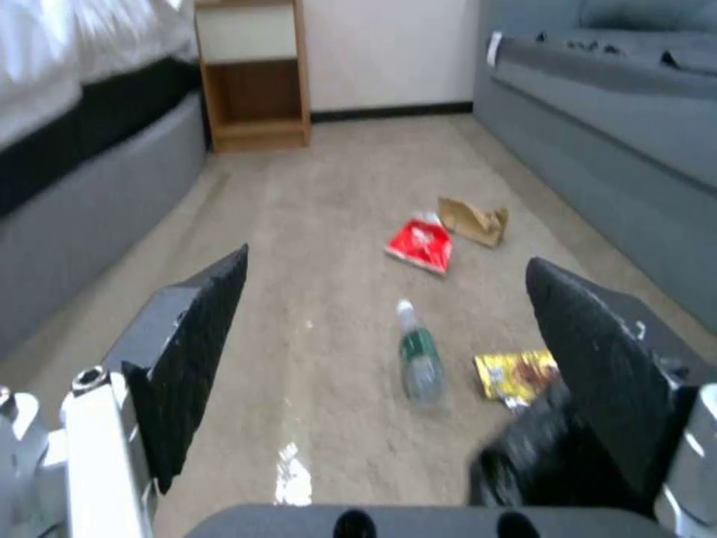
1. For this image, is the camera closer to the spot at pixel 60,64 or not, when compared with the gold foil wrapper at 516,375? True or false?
false
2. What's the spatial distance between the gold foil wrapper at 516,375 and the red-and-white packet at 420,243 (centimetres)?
33.4 cm
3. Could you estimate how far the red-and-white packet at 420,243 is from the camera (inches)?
33.4 in
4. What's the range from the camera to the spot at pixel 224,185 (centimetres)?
128.2 cm
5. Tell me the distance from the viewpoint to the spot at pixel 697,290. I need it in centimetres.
66.1 cm
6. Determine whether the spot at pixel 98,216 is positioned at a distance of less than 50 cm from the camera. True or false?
false
